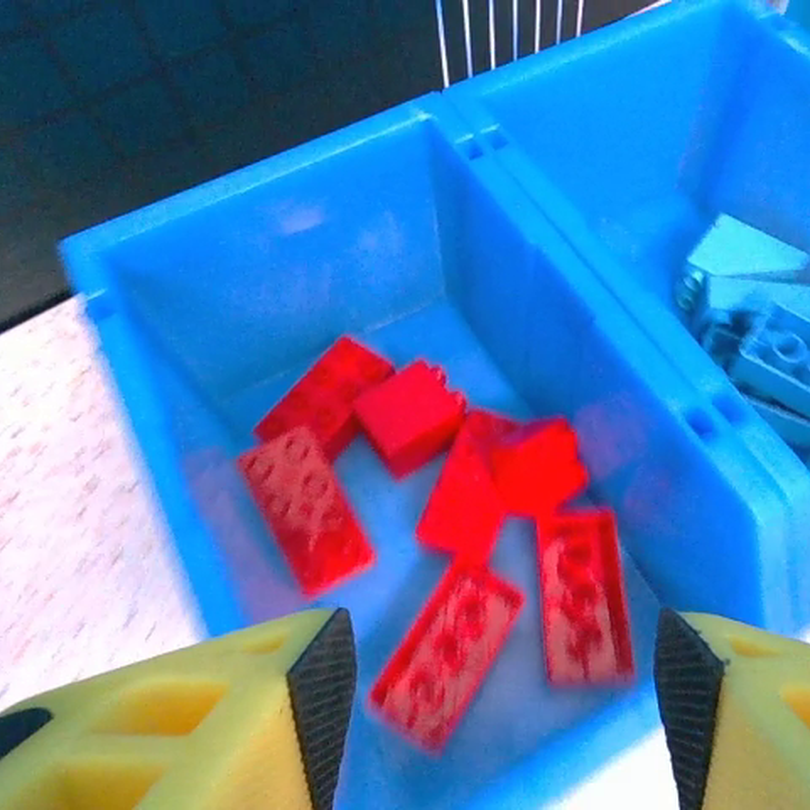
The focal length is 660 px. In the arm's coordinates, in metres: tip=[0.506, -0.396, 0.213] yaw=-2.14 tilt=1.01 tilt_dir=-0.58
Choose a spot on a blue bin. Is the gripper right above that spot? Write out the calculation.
Blue bin: pixel (157, 373)
Spot straight below the gripper: (497, 736)
Error right in the image: about -0.116 m
Error up in the image: about 0.101 m
Image right, in the arm's axes = (cos(yaw), sin(yaw)) = (cos(-2.14), sin(-2.14)) = (-0.539, -0.842)
Image up, in the arm's axes = (-sin(yaw), cos(yaw)) = (0.842, -0.539)
Move = error right * image right + error up * image up = -0.116 * (-0.539, -0.842) + 0.101 * (0.842, -0.539) = (0.148, 0.043) m
Goal = tip + move = (0.506, -0.396) + (0.148, 0.043) = (0.654, -0.353) m
Distance to move = sqrt(0.148^2 + 0.043^2) = 0.154 m
Lined up (within 0.02 m)? 0.154 >= 0.02, so no
